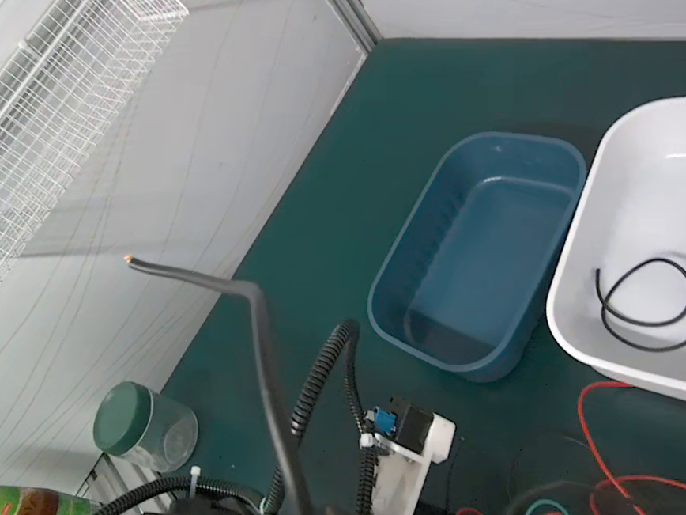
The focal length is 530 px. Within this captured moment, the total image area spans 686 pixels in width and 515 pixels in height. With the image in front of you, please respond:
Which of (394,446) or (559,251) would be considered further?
(559,251)

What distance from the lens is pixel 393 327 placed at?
1.947 ft

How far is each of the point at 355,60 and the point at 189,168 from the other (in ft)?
1.194

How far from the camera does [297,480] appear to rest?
99mm

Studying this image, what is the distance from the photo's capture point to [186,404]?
0.755 meters

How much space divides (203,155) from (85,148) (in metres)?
0.185

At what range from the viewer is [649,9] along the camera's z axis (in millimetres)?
607

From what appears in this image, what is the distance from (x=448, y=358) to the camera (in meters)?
0.567

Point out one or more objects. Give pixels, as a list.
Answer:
- black cable (268,374)

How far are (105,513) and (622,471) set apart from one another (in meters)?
0.389

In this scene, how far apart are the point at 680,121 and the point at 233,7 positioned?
58.2 cm

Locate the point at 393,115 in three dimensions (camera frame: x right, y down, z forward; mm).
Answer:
(76, -202, 805)

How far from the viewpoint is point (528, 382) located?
1.692 feet

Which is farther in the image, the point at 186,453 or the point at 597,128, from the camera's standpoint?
the point at 186,453

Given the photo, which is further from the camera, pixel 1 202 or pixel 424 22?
pixel 424 22

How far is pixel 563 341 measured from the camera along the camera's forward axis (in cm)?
44.8

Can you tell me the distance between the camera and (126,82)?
0.668 metres

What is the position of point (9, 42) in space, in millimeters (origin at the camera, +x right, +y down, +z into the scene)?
(-389, -235, 585)
